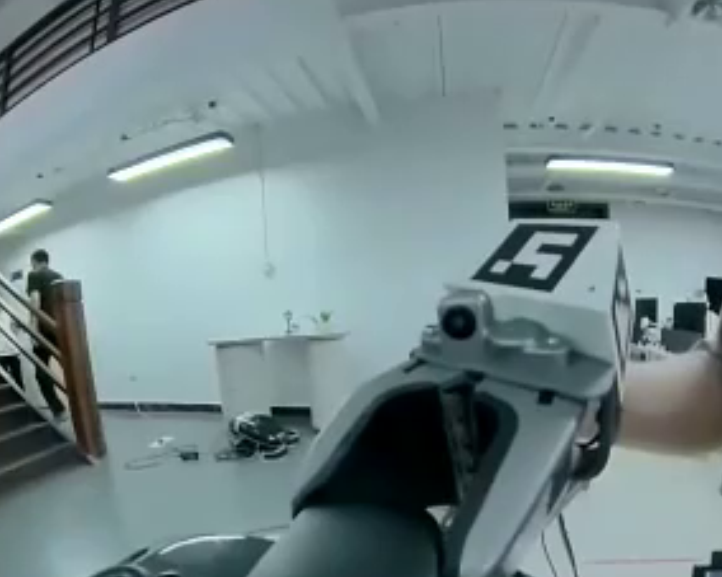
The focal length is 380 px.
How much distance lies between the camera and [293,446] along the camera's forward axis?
2414 millimetres

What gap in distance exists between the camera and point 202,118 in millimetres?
3089

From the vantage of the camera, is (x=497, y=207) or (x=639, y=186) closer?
(x=497, y=207)

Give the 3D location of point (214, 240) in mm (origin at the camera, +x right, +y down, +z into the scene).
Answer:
(-1321, -484, 3463)

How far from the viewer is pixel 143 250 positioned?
142.45 inches

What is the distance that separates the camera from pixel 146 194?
3.629 metres

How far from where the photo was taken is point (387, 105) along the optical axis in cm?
318.5

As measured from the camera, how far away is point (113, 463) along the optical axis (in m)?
2.062

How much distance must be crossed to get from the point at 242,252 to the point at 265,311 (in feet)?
1.858

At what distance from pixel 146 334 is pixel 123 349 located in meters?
0.379

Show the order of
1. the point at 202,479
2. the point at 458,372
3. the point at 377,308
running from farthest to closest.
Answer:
1. the point at 377,308
2. the point at 202,479
3. the point at 458,372

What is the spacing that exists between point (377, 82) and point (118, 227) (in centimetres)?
284.9

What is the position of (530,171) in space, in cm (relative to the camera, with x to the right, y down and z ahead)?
(184.7, -135.5, 424.1)

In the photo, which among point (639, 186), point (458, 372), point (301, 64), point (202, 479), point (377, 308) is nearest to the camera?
point (458, 372)

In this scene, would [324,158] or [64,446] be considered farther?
[324,158]

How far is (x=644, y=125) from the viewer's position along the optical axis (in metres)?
3.275

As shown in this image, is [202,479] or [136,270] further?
[136,270]

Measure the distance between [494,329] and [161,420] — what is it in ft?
12.227

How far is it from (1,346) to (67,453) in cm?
255.1

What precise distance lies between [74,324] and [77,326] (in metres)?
0.028

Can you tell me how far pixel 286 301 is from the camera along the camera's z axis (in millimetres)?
3310

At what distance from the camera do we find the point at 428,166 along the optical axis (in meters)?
3.123

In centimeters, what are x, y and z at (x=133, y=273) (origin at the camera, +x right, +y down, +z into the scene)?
(-230.5, -26.1, 363.6)
